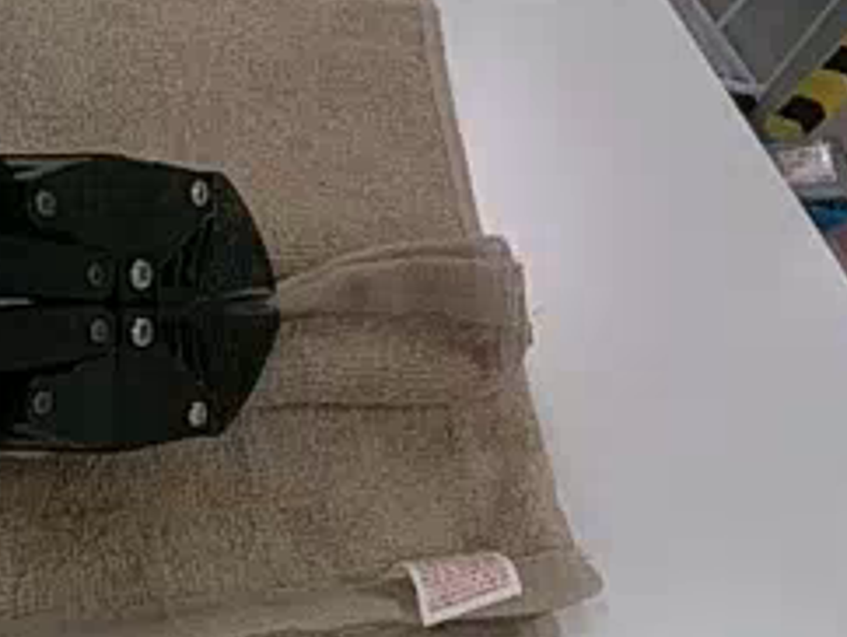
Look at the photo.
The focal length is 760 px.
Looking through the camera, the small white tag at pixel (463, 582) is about 0.20 m away.
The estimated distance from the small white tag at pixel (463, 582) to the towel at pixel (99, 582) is 0.09 m.
